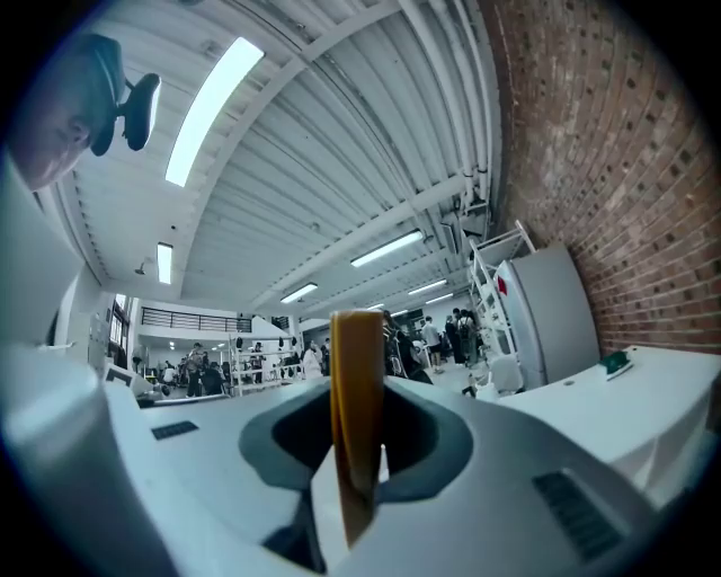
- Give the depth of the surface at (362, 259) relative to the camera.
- 2.795 meters.
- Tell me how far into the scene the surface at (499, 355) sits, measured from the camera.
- 2.053 meters.
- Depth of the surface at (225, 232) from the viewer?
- 2.009 meters.
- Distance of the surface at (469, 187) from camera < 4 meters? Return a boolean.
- True
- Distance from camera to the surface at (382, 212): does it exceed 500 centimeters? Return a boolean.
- False
